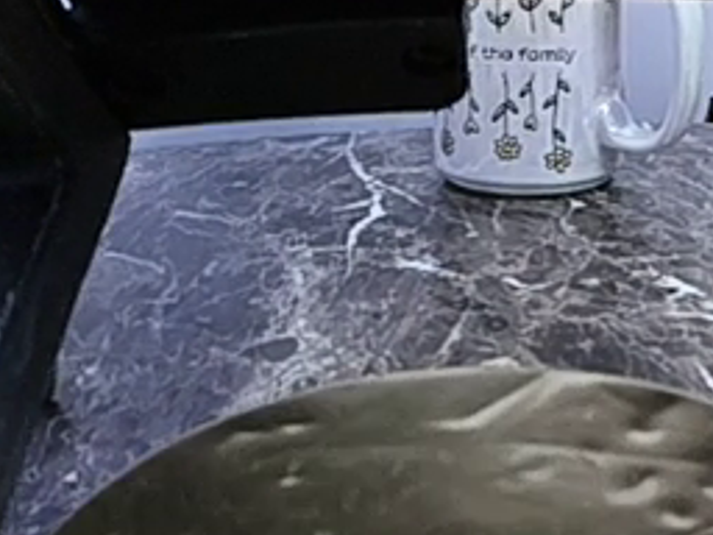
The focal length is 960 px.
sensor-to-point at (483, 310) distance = 12 inches.
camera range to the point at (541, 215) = 15 inches.
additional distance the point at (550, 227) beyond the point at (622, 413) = 11 inches.
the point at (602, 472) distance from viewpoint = 3 inches.
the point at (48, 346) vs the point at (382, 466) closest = The point at (382, 466).
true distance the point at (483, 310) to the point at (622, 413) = 8 inches.
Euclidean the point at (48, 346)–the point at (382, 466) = 2 inches.
